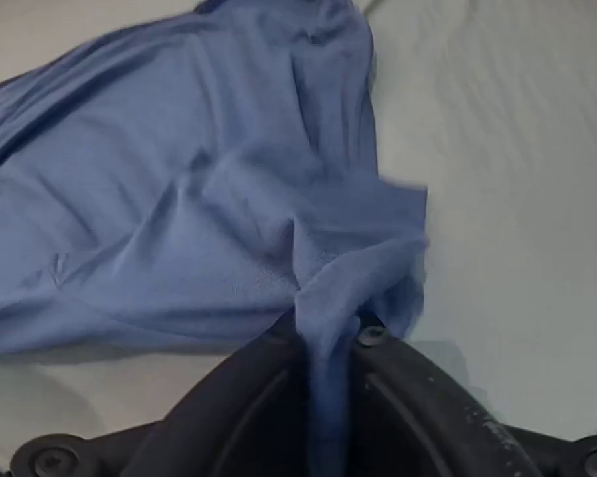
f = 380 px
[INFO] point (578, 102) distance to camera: 10.2 inches
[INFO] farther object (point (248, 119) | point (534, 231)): point (248, 119)
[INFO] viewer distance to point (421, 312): 8.3 inches
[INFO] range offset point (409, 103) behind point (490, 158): 1.6 inches
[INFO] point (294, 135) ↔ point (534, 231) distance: 7.2 inches
